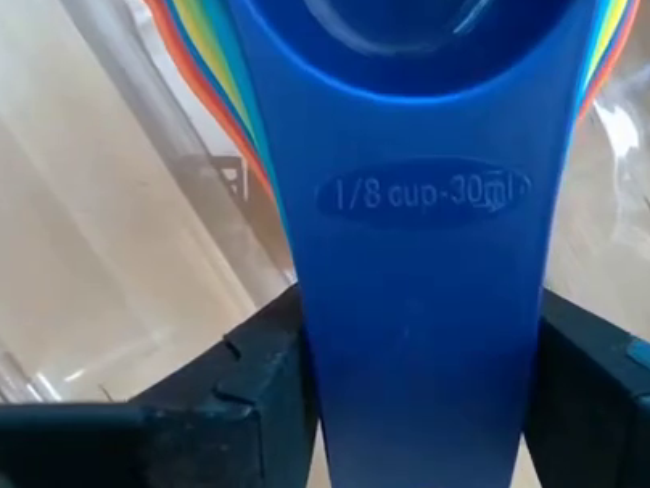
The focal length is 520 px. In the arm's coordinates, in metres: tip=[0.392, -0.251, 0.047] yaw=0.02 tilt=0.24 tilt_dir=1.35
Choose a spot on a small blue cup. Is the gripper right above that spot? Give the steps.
Small blue cup: at (404, 10)
Spot straight below the gripper: (417, 293)
Gap right in the image ≈ -0.008 m
Gap up in the image ≈ 0.049 m
Image right, in the arm's axes = (cos(yaw), sin(yaw)) = (cos(0.02), sin(0.02)) = (1.000, 0.020)
Image up, in the arm's axes = (-sin(yaw), cos(yaw)) = (-0.020, 1.000)
Move = gap right · image right + gap up · image up = -0.008 · (1.000, 0.020) + 0.049 · (-0.020, 1.000) = (-0.009, 0.049) m
Goal = tip + move = (0.392, -0.251) + (-0.009, 0.049) = (0.383, -0.202) m
Length of the move = √((-0.009)² + 0.049²) = 0.050 m
Lined up (within 0.02 m)? 0.050 ≥ 0.02, so no
